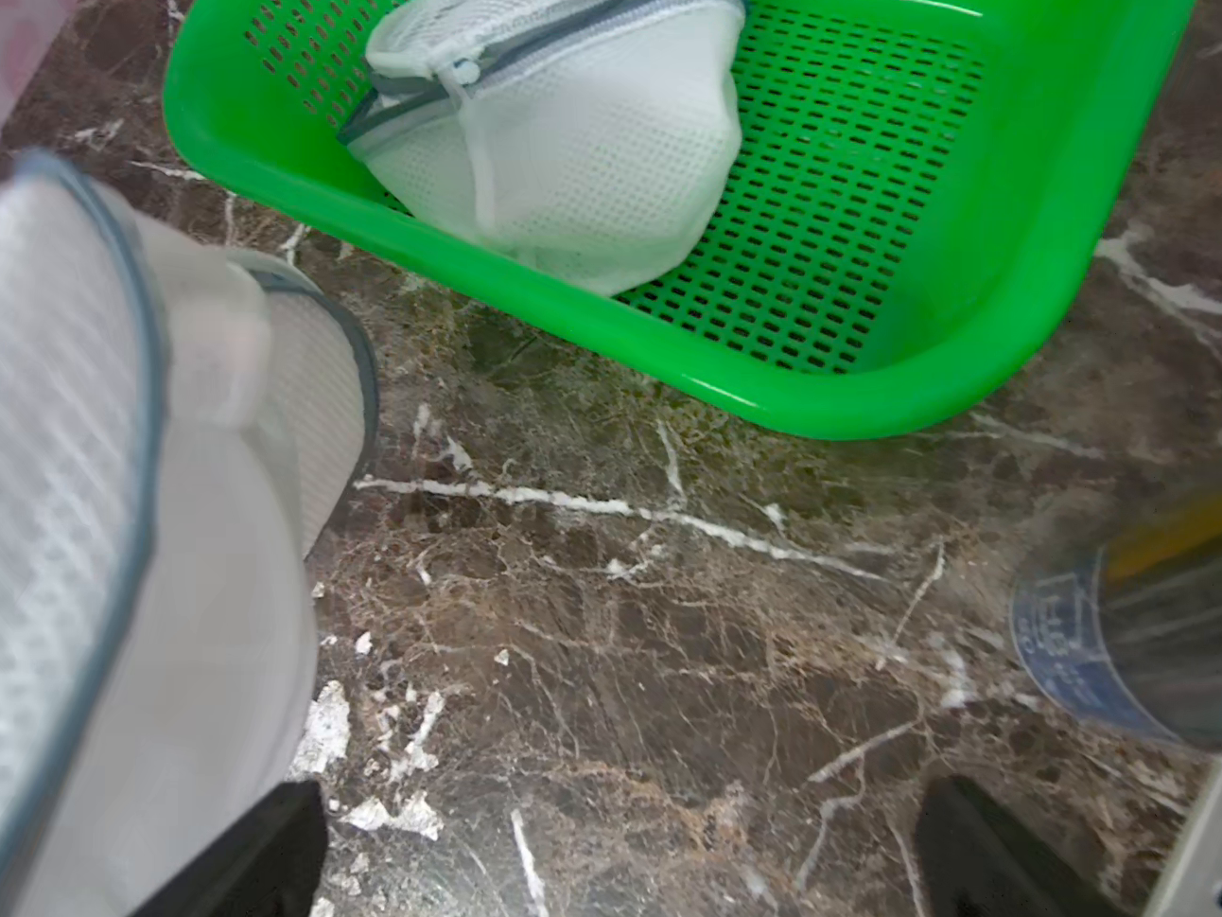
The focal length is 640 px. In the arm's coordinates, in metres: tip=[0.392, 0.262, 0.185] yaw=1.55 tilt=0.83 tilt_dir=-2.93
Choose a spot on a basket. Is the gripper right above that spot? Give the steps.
Basket: pixel (963, 26)
Where the gripper would land: (723, 742)
Gap right in the picture ~ 0.128 m
Gap up in the picture ~ 0.292 m
Picture right, in the arm's axes = (cos(yaw), sin(yaw)) = (cos(1.55), sin(1.55)) = (0.021, 1.000)
Picture up, in the arm's axes = (-sin(yaw), cos(yaw)) = (-1.000, 0.021)
Move = gap right * picture right + gap up * picture up = 0.128 * (0.021, 1.000) + 0.292 * (-1.000, 0.021) = (-0.289, 0.134) m
New position = tip + move = (0.392, 0.262) + (-0.289, 0.134) = (0.103, 0.396) m
Distance to move = sqrt((-0.289)**2 + 0.134**2) = 0.319 m
Lined up (within 0.02 m)? 0.319 >= 0.02, so no
